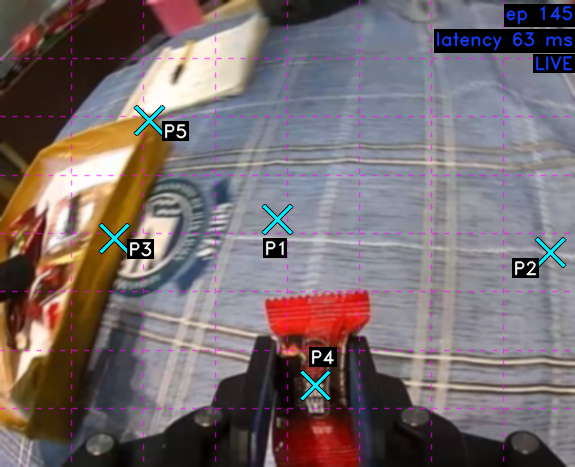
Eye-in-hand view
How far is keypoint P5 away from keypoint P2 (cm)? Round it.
36 centimeters
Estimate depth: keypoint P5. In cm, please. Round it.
33 centimeters
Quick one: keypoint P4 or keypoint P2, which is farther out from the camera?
Keypoint P2
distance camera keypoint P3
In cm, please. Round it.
29 centimeters
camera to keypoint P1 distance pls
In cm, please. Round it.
27 centimeters
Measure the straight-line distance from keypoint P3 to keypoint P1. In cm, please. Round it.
14 centimeters
